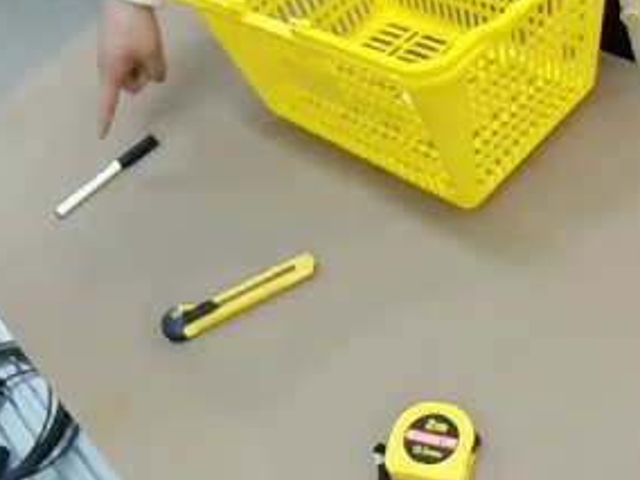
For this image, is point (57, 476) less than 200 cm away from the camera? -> Yes
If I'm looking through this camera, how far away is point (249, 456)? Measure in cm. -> Roughly 60.2 cm
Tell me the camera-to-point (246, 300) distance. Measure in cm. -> Roughly 69.0 cm
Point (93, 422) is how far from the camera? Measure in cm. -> Roughly 67.0 cm
